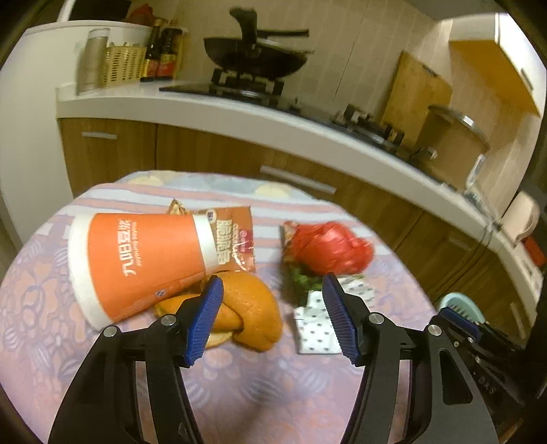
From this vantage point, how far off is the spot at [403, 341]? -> 6.2cm
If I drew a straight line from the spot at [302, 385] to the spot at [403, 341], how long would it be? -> 11.8cm
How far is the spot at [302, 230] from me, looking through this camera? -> 20.9cm
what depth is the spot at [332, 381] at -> 14.4cm
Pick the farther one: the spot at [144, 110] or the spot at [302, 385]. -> the spot at [144, 110]
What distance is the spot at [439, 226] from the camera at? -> 40.0cm
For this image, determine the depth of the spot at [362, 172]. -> 34.5cm
